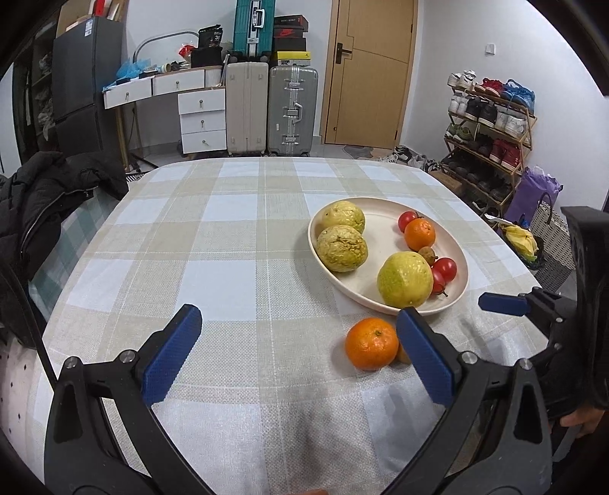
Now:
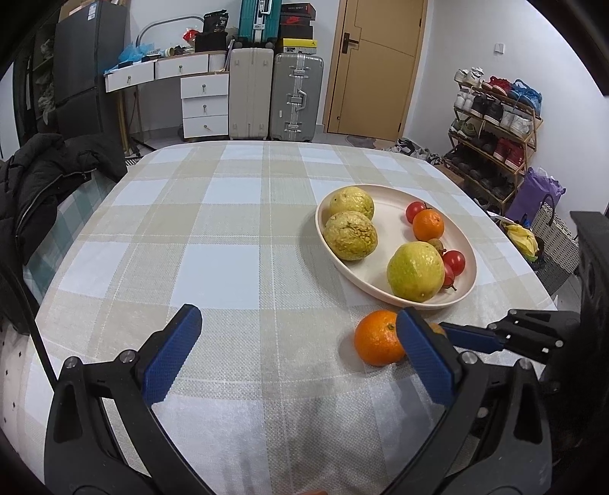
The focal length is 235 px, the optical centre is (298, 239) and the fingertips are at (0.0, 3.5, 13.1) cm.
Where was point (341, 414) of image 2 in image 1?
[334, 416]
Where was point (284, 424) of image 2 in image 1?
[280, 426]
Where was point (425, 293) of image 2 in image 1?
[413, 301]
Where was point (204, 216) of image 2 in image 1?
[203, 233]
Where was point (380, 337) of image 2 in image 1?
[368, 343]
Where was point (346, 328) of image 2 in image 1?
[338, 336]
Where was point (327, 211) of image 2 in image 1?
[320, 225]
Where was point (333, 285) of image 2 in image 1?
[326, 295]
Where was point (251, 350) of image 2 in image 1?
[248, 358]
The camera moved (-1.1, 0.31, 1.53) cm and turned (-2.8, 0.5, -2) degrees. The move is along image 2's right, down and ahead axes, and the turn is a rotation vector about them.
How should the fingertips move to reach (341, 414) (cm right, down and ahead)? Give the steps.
In image 1: (334, 416)
Lens distortion: too large to triangulate
Depth by eye ≈ 15.0 cm
Right of the camera ≈ 3.5 cm
Down from the camera ≈ 14.4 cm
From the fingertips = (right, down, depth) − fingertips = (3.5, 14.4, 15.0) − (0.0, 3.5, 13.1) = (3.5, 10.9, 1.9) cm
If I closed now, would that point be between the fingertips? no
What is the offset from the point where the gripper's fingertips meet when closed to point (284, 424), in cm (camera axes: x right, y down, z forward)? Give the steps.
In image 1: (280, 426)
Lens distortion: too large to triangulate
Depth by eye ≈ 14.1 cm
Right of the camera ≈ -1.1 cm
Down from the camera ≈ 14.5 cm
From the fingertips = (right, down, depth) − fingertips = (-1.1, 14.5, 14.1) − (0.0, 3.5, 13.1) = (-1.1, 11.0, 1.0) cm
If I closed now, would that point be between the fingertips? no
